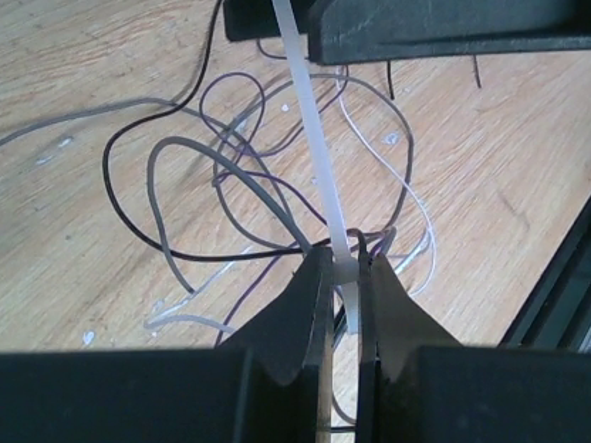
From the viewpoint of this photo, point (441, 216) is 416 mm away.
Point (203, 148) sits 358 mm from the camera.
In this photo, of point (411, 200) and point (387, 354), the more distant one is point (411, 200).
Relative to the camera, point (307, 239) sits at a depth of 371 mm.
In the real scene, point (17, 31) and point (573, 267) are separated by 441 mm, point to point.
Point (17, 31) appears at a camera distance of 332 mm.
